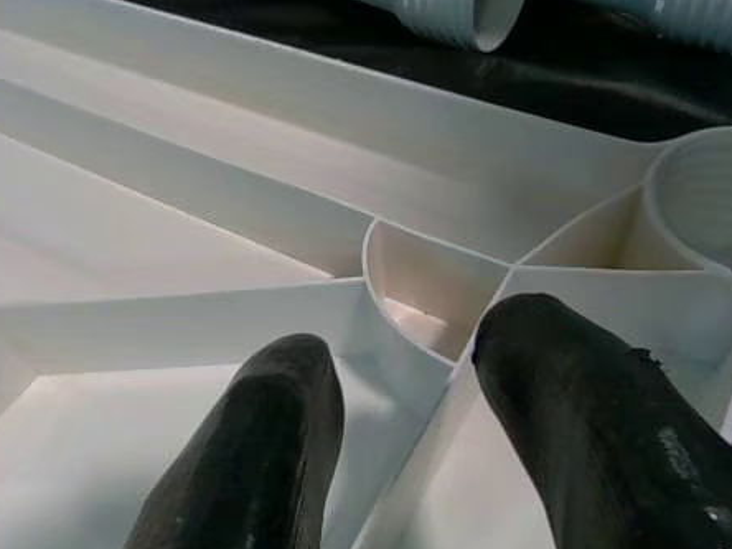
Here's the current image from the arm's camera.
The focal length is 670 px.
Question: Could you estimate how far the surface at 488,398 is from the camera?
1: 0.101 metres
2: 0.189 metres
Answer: 1

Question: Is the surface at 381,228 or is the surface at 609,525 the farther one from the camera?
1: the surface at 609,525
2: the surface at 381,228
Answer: 2

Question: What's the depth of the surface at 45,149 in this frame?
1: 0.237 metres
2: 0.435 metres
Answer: 1

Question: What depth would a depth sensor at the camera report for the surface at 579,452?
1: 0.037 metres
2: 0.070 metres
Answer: 2

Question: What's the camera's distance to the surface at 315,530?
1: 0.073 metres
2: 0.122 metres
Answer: 1

